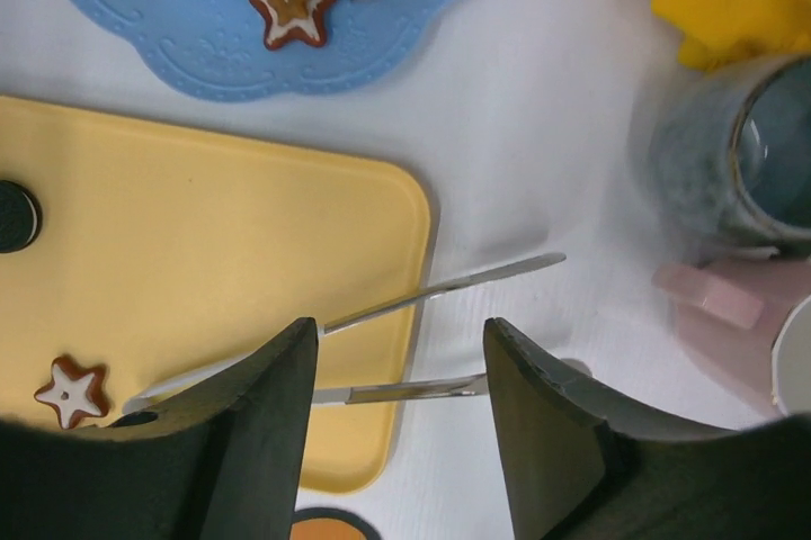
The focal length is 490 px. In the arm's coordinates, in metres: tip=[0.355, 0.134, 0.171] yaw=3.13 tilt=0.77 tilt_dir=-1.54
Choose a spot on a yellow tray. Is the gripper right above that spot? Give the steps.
Yellow tray: at (216, 235)
Where the gripper would land: (412, 268)
Error right in the image: about -0.125 m
Error up in the image: about 0.021 m
Image right, in the arm's axes = (cos(yaw), sin(yaw)) = (cos(3.13), sin(3.13)) = (-1.000, 0.012)
Image up, in the arm's axes = (-sin(yaw), cos(yaw)) = (-0.012, -1.000)
Move = error right * image right + error up * image up = -0.125 * (-1.000, 0.012) + 0.021 * (-0.012, -1.000) = (0.125, -0.023) m
Target = tip + move = (0.355, 0.134) + (0.125, -0.023) = (0.480, 0.111) m
Length of the move = sqrt(0.125^2 + (-0.023)^2) = 0.127 m
Lined up (within 0.02 m)? 0.127 >= 0.02, so no
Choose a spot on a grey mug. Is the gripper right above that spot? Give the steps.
Grey mug: at (767, 145)
Where the gripper would land: (412, 268)
Error right in the image: about 0.208 m
Error up in the image: about 0.075 m
Image right, in the arm's axes = (cos(yaw), sin(yaw)) = (cos(3.13), sin(3.13)) = (-1.000, 0.012)
Image up, in the arm's axes = (-sin(yaw), cos(yaw)) = (-0.012, -1.000)
Move = error right * image right + error up * image up = 0.208 * (-1.000, 0.012) + 0.075 * (-0.012, -1.000) = (-0.209, -0.073) m
Target = tip + move = (0.355, 0.134) + (-0.209, -0.073) = (0.146, 0.061) m
Length of the move = sqrt((-0.209)^2 + (-0.073)^2) = 0.221 m
Lined up (within 0.02 m)? 0.221 >= 0.02, so no
